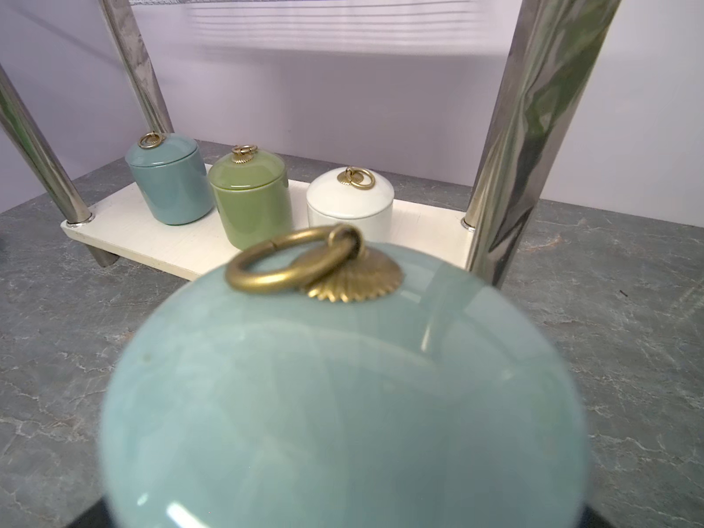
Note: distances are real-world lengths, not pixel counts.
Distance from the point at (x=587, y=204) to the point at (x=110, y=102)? about 0.992 m
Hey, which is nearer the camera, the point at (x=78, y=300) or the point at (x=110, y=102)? the point at (x=78, y=300)
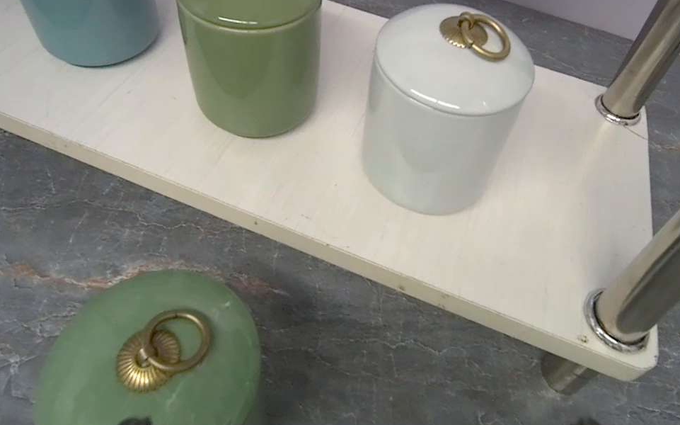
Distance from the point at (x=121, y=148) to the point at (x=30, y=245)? about 0.095 m
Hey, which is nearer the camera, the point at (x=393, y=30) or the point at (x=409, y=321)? the point at (x=393, y=30)
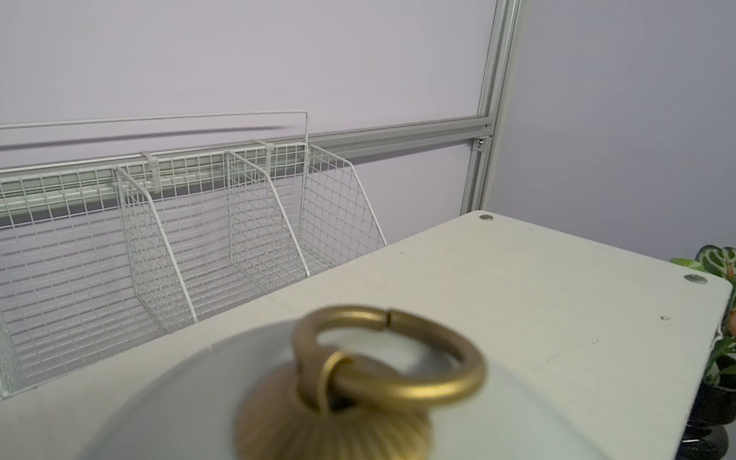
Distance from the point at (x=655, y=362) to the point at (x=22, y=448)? about 0.283 m
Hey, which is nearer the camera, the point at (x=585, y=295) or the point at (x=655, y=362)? the point at (x=655, y=362)
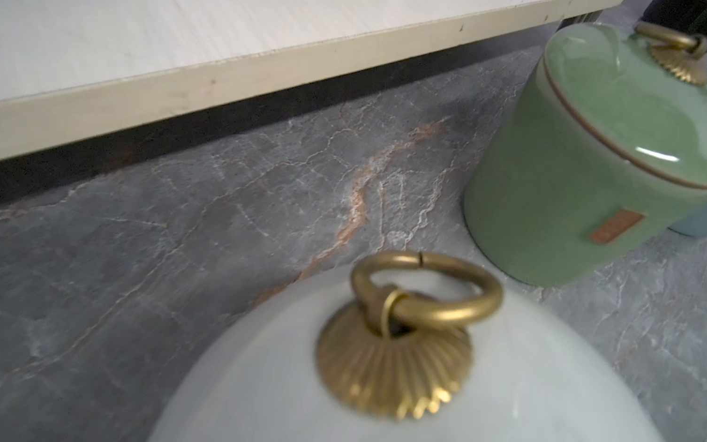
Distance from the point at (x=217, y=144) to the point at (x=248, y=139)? about 0.015 m
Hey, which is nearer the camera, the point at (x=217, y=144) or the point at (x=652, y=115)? the point at (x=652, y=115)
